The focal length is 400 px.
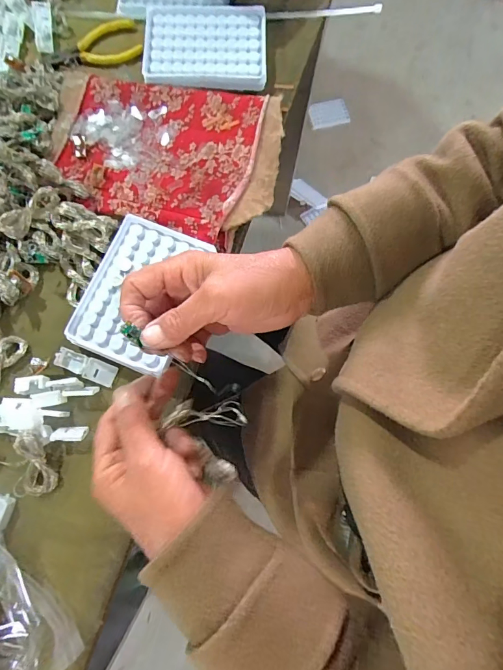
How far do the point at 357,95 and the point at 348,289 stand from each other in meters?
1.232

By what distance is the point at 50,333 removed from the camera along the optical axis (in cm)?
37.0

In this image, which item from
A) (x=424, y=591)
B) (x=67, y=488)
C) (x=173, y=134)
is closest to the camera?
(x=424, y=591)

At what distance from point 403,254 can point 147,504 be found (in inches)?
9.30

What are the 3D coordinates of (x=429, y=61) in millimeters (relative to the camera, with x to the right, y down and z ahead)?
(568, -877, 1247)

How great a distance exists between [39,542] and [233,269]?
0.281 metres

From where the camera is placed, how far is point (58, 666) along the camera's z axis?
26.0 centimetres

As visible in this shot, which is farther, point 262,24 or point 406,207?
point 262,24

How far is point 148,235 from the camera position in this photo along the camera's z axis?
36.8 centimetres

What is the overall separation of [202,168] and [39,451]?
0.987 feet

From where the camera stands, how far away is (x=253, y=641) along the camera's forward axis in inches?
8.51

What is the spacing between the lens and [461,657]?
0.153m

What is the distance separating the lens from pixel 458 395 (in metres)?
0.200

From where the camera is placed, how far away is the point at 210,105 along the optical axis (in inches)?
15.82

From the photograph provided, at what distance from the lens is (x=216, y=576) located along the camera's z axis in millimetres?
228

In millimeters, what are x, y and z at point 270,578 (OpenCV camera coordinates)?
(11, 142, 236)

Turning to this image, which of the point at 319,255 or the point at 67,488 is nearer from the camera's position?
the point at 319,255

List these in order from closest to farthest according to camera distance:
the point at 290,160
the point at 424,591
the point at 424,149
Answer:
1. the point at 424,591
2. the point at 290,160
3. the point at 424,149

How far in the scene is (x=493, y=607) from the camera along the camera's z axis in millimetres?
160

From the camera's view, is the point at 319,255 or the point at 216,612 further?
the point at 319,255

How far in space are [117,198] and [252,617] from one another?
352mm

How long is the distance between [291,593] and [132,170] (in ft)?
1.238

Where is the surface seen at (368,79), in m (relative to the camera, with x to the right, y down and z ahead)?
(0.371, -0.815, 1.240)
